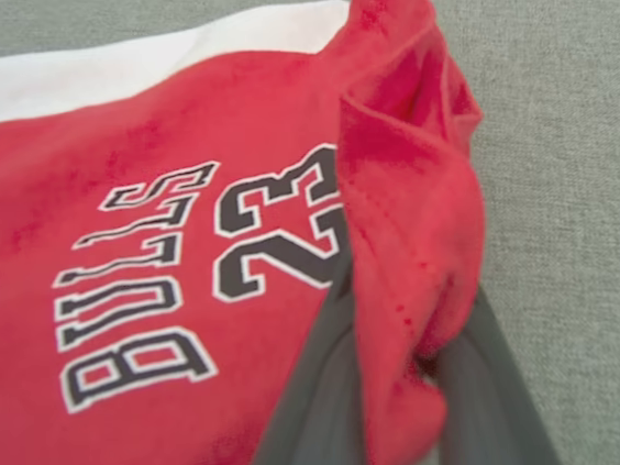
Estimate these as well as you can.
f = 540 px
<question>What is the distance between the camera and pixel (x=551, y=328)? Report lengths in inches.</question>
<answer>5.0 in, roughly.</answer>
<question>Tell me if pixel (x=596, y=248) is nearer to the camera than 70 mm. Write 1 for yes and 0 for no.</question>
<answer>0</answer>
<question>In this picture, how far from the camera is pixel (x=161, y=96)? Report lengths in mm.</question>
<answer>Close to 155 mm.</answer>
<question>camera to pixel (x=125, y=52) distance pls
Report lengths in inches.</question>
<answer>Roughly 7.5 in from the viewpoint.</answer>
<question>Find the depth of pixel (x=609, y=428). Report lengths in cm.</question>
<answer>The camera is 11.5 cm from pixel (x=609, y=428).</answer>
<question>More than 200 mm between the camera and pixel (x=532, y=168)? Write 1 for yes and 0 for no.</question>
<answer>0</answer>
